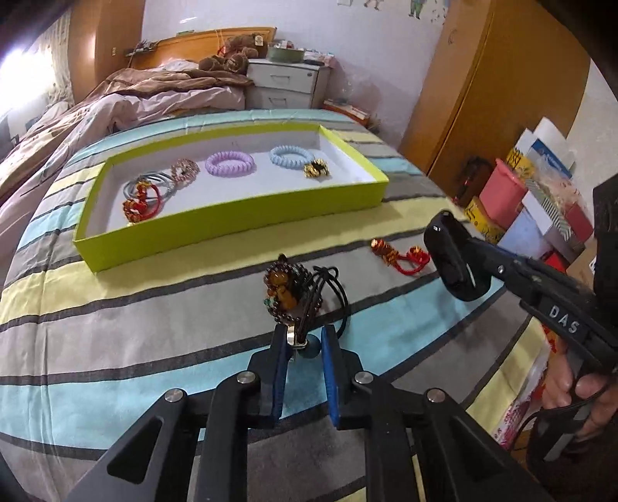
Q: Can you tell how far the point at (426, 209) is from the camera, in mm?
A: About 255 millimetres
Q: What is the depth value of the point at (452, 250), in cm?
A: About 12.2 centimetres
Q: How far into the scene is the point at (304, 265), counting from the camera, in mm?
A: About 172 millimetres
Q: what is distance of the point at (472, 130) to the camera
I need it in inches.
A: About 25.1 inches
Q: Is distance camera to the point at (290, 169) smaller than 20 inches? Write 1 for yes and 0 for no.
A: 1
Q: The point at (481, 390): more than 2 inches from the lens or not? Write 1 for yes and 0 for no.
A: 1
